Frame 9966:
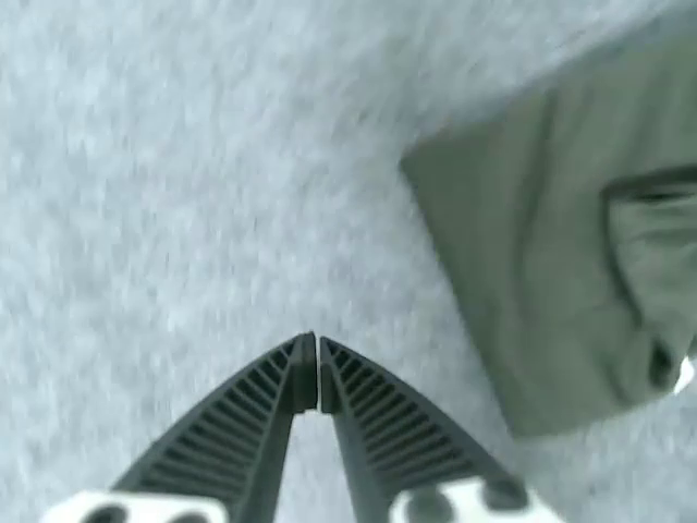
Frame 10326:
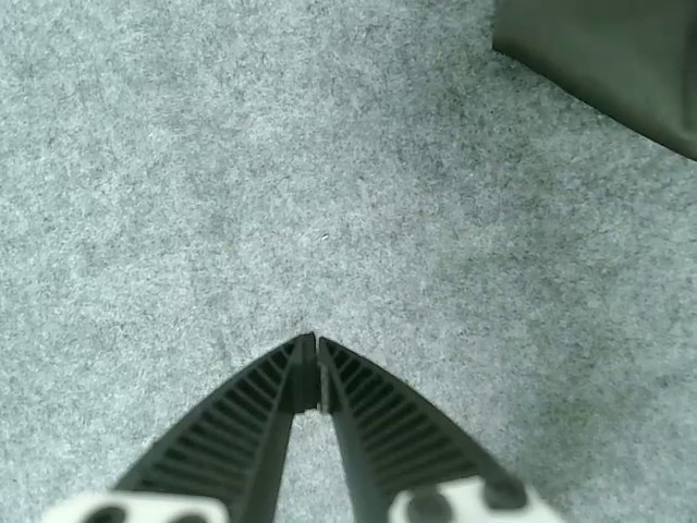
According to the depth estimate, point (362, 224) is 25 cm from the camera.
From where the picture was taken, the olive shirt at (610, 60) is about 23 cm away.
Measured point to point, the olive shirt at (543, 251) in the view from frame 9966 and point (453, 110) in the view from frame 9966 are 9 cm apart.
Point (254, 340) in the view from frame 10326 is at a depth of 26 cm.
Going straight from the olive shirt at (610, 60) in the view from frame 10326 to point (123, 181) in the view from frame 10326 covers 24 cm.
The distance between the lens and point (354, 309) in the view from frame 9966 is 26 cm.
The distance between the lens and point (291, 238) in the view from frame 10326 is 25 cm.
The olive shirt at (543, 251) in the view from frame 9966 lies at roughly 25 cm from the camera.
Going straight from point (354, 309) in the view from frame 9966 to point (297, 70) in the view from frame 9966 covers 13 cm.
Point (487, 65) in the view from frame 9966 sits 25 cm from the camera.
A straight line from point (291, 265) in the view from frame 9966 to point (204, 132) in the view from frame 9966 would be 9 cm long.
